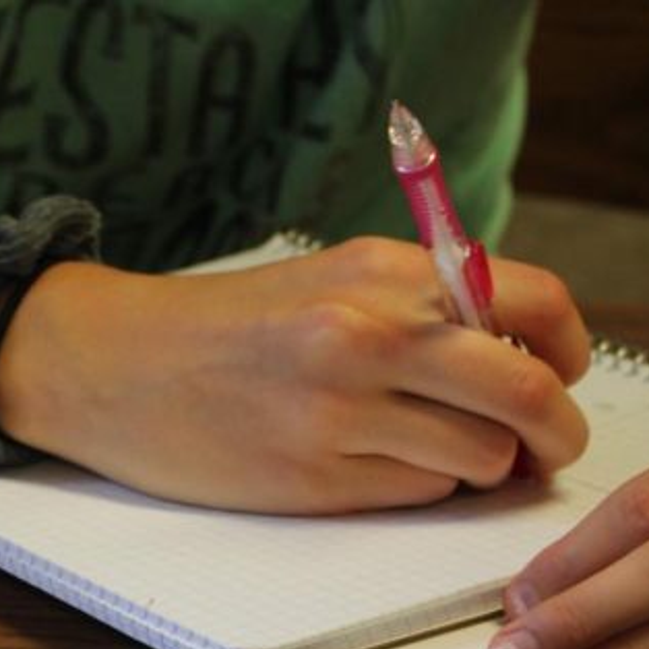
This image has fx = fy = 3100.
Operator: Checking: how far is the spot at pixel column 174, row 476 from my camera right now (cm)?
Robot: It's about 84.8 cm away.
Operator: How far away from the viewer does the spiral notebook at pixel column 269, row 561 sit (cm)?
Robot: The depth is 81.0 cm.
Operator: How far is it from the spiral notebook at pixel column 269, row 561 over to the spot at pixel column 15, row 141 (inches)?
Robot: ~15.8 in
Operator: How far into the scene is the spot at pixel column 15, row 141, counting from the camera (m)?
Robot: The camera is 1.170 m from the spot at pixel column 15, row 141.
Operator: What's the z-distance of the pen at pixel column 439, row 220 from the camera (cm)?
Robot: It's about 82.2 cm away.
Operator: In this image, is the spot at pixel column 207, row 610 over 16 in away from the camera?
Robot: Yes
